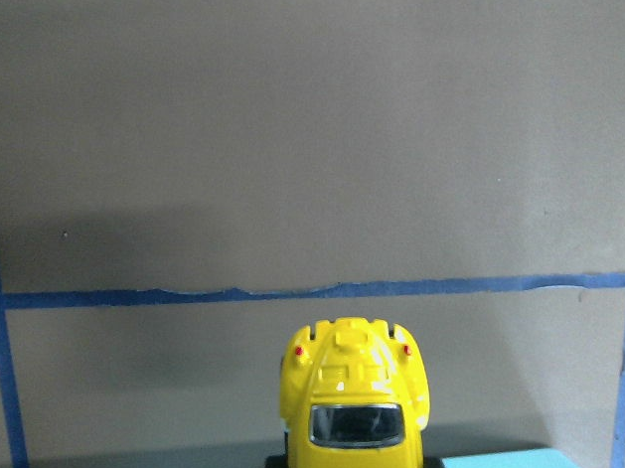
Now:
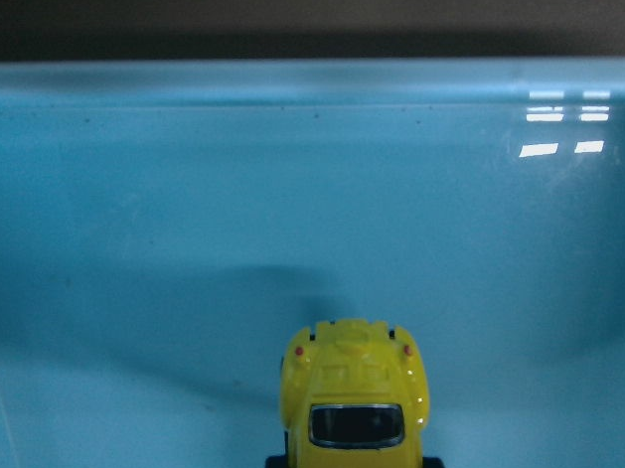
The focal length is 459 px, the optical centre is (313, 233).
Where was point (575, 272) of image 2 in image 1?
out of view
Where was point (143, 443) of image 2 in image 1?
out of view
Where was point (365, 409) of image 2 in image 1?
moved
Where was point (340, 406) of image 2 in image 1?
moved
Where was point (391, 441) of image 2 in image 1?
moved
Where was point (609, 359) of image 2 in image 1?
out of view
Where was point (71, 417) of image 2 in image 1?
out of view
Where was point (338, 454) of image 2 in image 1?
moved
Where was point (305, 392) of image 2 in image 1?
moved
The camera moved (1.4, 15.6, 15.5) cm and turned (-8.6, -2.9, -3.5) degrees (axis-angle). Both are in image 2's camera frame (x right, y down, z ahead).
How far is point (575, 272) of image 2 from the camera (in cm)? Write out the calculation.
In image 1: out of view, so can't triangulate
Depth ≈ 18.2 cm
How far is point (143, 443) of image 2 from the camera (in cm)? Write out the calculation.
In image 1: out of view, so can't triangulate
Depth ≈ 20.6 cm
